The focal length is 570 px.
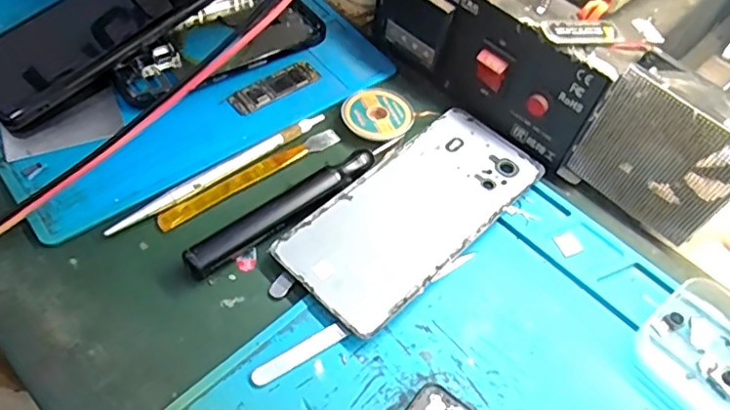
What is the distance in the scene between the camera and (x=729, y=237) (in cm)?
35.1

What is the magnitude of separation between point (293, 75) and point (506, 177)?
0.156m

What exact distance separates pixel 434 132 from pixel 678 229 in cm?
15.2

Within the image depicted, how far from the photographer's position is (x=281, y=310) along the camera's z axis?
0.295 metres

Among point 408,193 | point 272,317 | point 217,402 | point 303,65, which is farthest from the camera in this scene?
point 303,65

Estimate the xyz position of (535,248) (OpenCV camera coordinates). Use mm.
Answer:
(96, 25, 325)

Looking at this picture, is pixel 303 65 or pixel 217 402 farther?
pixel 303 65

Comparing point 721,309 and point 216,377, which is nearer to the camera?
point 216,377

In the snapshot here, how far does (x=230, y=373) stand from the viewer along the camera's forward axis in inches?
10.71

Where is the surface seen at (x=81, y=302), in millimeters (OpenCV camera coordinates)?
(-143, 49, 291)

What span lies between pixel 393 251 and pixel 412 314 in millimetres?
36

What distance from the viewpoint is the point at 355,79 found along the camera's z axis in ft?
1.298

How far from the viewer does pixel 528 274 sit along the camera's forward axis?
12.40 inches

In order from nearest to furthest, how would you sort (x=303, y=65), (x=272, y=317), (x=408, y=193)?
(x=272, y=317) → (x=408, y=193) → (x=303, y=65)

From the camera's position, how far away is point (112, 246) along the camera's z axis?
308 millimetres

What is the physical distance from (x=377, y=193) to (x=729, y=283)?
0.687ft

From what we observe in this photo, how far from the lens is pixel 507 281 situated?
0.312 m

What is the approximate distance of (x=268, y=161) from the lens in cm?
34.6

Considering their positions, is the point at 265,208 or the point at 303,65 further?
the point at 303,65

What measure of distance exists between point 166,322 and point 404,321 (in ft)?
0.392

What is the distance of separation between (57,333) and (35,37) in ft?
0.736

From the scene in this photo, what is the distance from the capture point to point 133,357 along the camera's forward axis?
274 millimetres

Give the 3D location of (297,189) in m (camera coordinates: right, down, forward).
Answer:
(-0.038, -0.009, 0.326)
